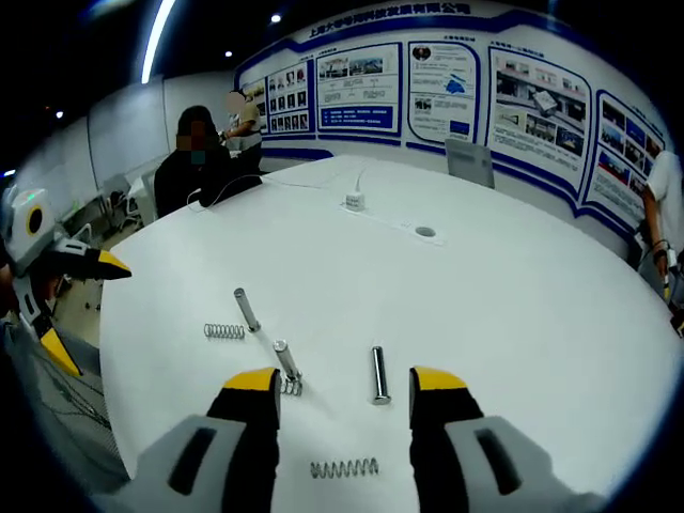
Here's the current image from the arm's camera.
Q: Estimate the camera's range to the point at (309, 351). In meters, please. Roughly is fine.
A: Roughly 0.22 meters.
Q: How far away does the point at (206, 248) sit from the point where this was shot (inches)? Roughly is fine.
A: That's 15 inches.
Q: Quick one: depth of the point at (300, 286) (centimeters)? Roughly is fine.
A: 30 centimeters.
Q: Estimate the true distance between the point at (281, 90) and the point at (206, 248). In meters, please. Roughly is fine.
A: 3.44 meters or so.
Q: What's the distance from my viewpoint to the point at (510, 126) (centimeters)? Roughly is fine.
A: Approximately 121 centimeters.
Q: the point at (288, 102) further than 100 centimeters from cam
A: Yep.
